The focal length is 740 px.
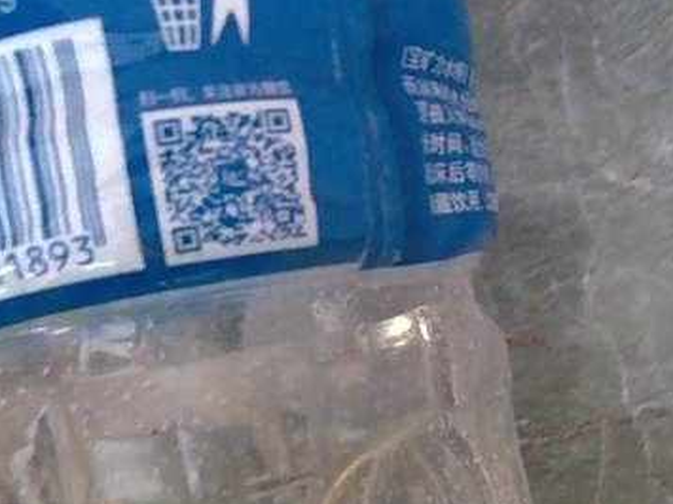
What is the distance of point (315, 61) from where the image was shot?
0.067 meters

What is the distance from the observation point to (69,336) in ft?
0.213

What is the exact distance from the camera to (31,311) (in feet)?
0.198

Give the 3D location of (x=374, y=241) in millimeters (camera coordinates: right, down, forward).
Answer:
(3, -1, 68)

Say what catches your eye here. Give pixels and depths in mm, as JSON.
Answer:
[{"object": "blue label", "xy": [165, 54], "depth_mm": 62}]

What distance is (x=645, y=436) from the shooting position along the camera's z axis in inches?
4.24

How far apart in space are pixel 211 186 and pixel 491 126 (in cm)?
6.3

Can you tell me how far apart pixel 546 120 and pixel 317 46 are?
56 mm

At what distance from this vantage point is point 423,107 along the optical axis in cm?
7.2

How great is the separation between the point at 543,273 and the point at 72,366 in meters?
0.071

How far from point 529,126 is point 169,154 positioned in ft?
0.222

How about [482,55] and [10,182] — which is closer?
[10,182]

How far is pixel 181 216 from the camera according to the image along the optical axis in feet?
0.199

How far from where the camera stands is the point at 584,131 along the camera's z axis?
111 millimetres

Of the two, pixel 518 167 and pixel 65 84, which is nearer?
pixel 65 84

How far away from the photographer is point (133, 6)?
6.2 cm

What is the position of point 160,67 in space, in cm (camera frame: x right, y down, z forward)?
(-1.4, -1.5, 6.2)
